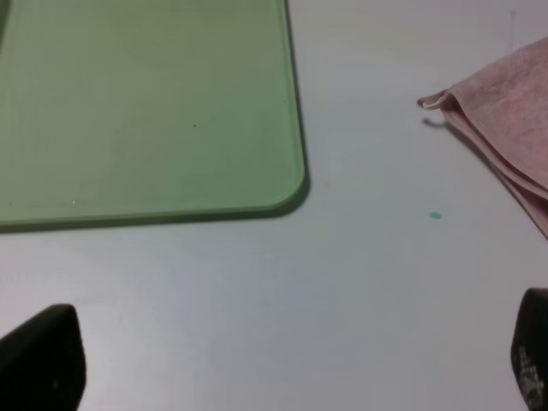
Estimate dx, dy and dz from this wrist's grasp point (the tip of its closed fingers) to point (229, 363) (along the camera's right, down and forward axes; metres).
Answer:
(-0.036, 0.071, 0.216)

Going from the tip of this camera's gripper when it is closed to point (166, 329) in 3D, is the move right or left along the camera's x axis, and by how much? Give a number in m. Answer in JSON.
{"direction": "left", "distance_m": 0.079}

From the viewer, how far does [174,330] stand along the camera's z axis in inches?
13.79

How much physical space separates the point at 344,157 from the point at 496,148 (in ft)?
0.395

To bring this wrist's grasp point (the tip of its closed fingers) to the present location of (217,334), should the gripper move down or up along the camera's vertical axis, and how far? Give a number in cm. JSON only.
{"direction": "down", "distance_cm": 5.5}

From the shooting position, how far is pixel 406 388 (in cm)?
33.5

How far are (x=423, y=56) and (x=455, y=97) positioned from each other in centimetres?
6.5

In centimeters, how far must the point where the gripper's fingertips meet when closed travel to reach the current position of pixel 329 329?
23.7

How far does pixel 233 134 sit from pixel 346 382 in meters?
0.212

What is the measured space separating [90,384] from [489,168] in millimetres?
387

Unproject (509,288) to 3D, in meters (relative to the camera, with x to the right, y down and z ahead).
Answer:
(0.163, 0.056, 0.370)

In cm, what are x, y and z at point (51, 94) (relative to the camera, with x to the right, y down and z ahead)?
(-19.2, -9.6, 44.5)

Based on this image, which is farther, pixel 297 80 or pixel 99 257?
pixel 297 80

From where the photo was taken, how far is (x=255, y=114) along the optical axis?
1.442ft

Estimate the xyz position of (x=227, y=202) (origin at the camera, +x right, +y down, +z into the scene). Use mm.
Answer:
(-39, -4, 396)

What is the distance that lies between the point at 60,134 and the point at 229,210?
15.7cm

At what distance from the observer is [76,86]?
450mm

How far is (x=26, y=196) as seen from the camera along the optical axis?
0.396m

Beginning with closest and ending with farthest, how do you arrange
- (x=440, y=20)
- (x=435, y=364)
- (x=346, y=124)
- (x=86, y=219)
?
(x=435, y=364), (x=86, y=219), (x=346, y=124), (x=440, y=20)

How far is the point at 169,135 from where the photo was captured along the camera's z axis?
16.81 inches

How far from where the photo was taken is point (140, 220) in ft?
1.280

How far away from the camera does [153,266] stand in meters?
0.373

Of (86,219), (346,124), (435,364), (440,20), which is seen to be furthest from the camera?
(440,20)

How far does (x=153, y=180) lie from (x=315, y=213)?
5.06 inches

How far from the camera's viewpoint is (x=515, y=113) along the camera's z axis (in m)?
0.440

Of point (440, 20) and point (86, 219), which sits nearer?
point (86, 219)
